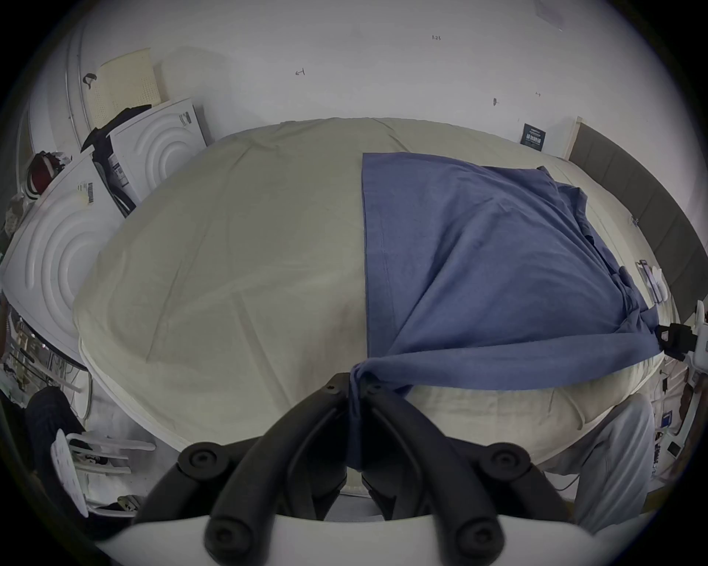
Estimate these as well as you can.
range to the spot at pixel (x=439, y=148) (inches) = 17.3
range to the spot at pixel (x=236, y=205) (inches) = 12.2
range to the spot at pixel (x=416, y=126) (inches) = 23.6
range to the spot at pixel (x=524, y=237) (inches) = 8.4
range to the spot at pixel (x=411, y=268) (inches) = 7.9
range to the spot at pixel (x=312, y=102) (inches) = 30.6
